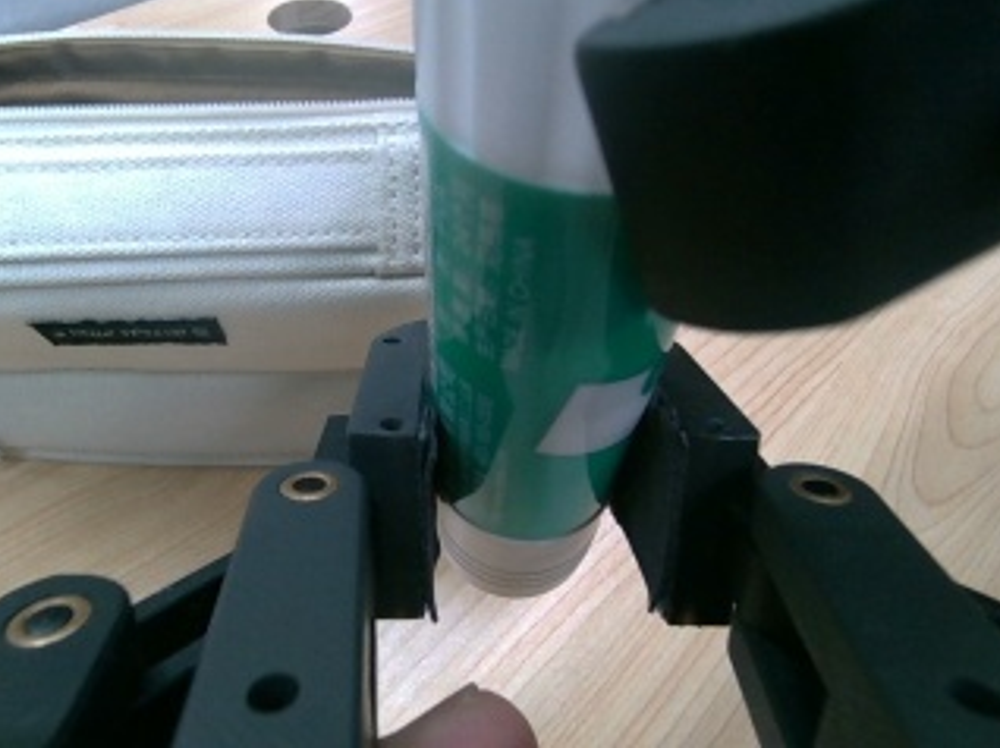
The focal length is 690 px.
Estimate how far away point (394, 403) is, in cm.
8.3
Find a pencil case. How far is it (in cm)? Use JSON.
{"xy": [108, 259], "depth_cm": 13.1}
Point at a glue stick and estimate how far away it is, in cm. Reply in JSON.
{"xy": [551, 341], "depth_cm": 6.2}
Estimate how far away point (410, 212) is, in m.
0.137
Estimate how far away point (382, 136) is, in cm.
13.6
